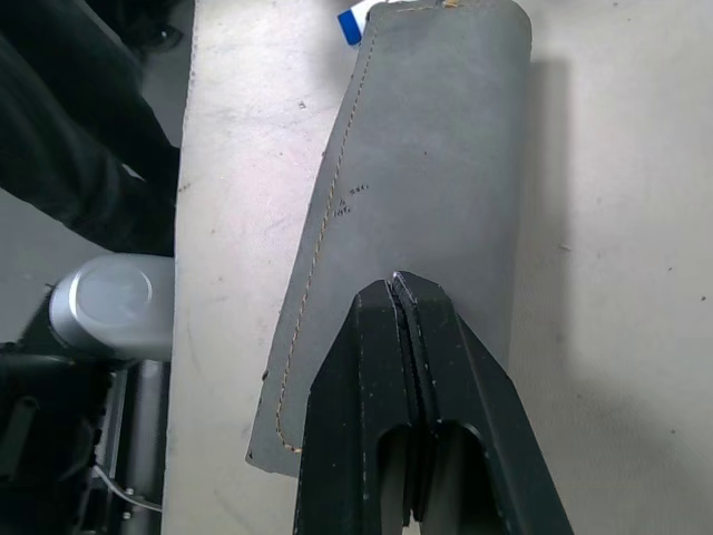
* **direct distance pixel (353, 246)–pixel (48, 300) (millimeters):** 323
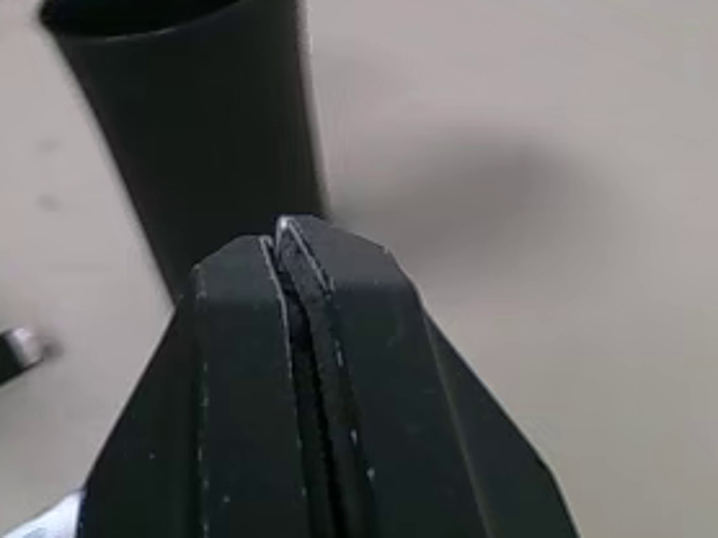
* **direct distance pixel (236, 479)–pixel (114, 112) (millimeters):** 256
